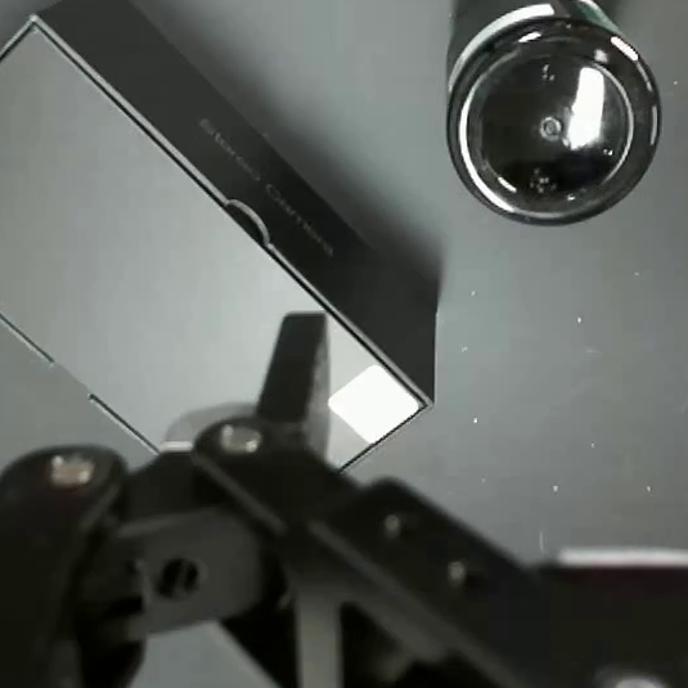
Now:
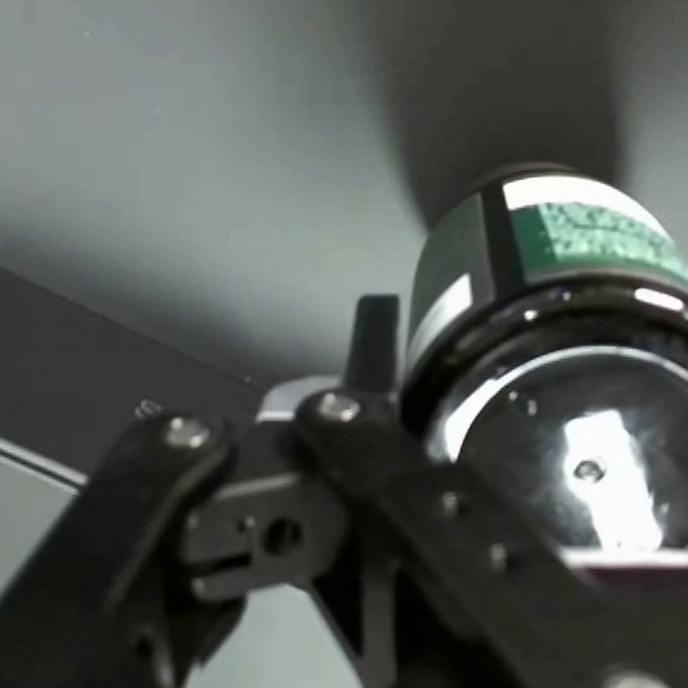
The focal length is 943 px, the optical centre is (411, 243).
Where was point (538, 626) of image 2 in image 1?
on the gripper
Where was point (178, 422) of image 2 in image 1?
on the gripper
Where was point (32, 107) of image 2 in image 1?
out of view
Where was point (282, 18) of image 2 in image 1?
out of view
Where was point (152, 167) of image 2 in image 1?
out of view
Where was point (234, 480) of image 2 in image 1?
on the gripper
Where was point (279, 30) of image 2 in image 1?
out of view
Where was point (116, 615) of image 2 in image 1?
on the gripper
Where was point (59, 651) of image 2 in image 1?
on the gripper
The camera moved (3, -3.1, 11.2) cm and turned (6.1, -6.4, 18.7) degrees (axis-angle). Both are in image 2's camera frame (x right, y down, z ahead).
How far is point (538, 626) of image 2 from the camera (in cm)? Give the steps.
In image 1: it moves with the camera, so can't triangulate
Depth: about 7.7 cm
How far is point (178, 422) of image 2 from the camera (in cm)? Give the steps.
In image 1: it moves with the camera, so can't triangulate
Depth: about 11.3 cm
